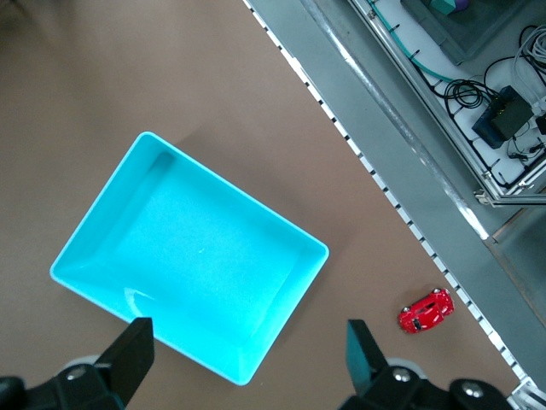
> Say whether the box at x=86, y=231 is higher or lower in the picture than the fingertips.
higher
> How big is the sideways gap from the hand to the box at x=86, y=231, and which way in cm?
25.7 centimetres to the left
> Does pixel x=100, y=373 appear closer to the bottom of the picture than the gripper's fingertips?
yes
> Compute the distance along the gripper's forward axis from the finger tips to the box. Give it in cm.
31.0 centimetres
